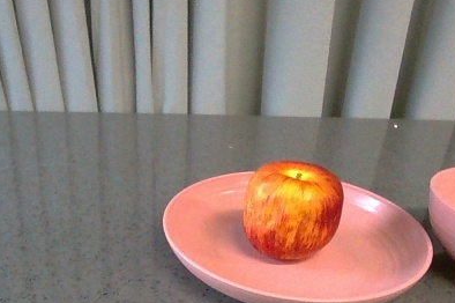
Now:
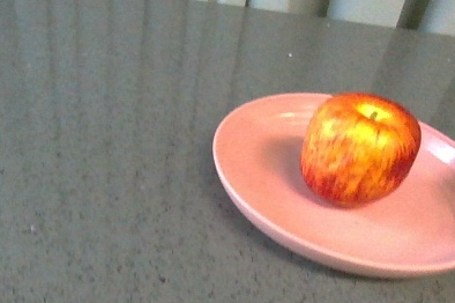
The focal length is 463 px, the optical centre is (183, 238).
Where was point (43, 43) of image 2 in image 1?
[5, 159]
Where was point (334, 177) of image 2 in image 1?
[273, 233]
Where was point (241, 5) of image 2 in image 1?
[184, 113]
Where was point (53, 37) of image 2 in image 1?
[15, 154]
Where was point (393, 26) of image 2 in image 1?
[318, 116]
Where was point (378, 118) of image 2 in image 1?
[302, 178]
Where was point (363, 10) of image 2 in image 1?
[290, 106]
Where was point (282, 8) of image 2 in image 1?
[220, 112]
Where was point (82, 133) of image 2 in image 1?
[43, 228]
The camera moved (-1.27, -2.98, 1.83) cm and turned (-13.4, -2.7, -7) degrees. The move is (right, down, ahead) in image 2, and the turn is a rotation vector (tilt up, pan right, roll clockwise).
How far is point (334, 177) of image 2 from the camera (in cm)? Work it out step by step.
Same point in image 1: (273, 233)
Lens distortion: small
Without the rotation = (273, 233) rotated by (13.4, 2.7, 7) degrees = (305, 135)
Disparity in y = 135 − 177 = -42 px
Pixels from centre = 135 − 238 = -103 px
Depth = (focal length × move down − pixels from centre × move ahead) / disparity = (463 × (-2.98) − (-103) × 1.83) / (-42) = (-1379.74 − (-188.49)) / (-42) = -1191.25 / (-42) = 28.4 cm
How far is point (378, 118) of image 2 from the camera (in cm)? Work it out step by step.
Same point in image 1: (302, 178)
Lens distortion: small
Without the rotation = (302, 178) rotated by (13.4, 2.7, 7) degrees = (347, 79)
Disparity in y = 79 − 118 = -39 px
Pixels from centre = 79 − 238 = -159 px
Depth = (focal length × move down − pixels from centre × move ahead) / disparity = (463 × (-2.98) − (-159) × 1.83) / (-39) = (-1379.74 − (-290.97)) / (-39) = -1088.77 / (-39) = 27.9 cm
